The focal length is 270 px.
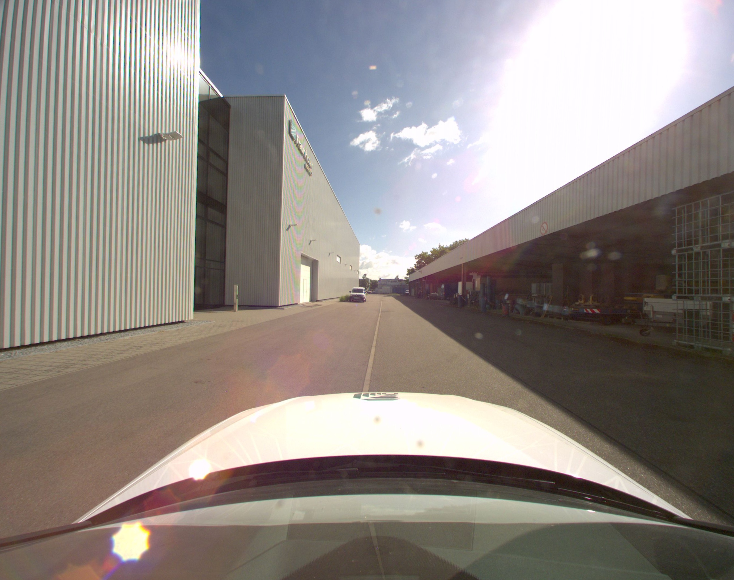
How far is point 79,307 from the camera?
6353mm

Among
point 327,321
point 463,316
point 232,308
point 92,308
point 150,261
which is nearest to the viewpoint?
point 92,308

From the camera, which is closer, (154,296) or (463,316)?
(154,296)

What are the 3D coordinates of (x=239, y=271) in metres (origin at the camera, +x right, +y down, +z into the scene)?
(-9.08, -1.15, 18.76)

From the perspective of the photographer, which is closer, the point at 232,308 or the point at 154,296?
the point at 154,296

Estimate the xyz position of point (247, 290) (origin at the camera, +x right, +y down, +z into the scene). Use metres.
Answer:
(-8.43, 0.11, 18.63)

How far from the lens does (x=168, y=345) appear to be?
21.4 feet

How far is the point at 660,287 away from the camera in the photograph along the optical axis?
11278mm

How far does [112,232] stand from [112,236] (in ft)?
0.41

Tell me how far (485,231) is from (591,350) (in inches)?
567

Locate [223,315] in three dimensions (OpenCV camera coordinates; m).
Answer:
(-7.37, 1.32, 13.62)

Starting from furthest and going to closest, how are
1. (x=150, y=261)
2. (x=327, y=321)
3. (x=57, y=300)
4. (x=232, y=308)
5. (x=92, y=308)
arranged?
1. (x=232, y=308)
2. (x=327, y=321)
3. (x=150, y=261)
4. (x=92, y=308)
5. (x=57, y=300)

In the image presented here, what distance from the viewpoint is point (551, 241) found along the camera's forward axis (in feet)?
68.1

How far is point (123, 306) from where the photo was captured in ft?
24.4

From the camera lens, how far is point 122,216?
7.39 metres

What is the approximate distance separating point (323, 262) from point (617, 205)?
26.9m

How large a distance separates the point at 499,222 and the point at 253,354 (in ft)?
53.5

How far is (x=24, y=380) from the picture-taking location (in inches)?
154

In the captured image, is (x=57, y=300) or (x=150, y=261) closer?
(x=57, y=300)

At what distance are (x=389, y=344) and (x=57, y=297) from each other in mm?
7609

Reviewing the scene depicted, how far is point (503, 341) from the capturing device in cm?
790

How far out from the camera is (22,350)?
5.29 meters

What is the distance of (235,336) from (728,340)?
38.6ft
